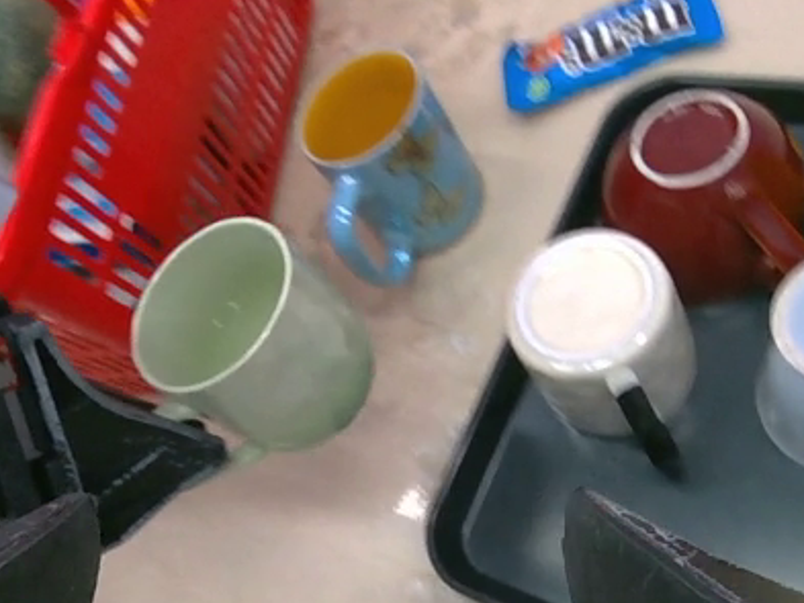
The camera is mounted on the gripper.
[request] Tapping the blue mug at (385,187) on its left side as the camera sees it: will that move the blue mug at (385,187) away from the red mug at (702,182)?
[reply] no
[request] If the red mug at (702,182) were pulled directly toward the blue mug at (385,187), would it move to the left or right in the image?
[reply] left
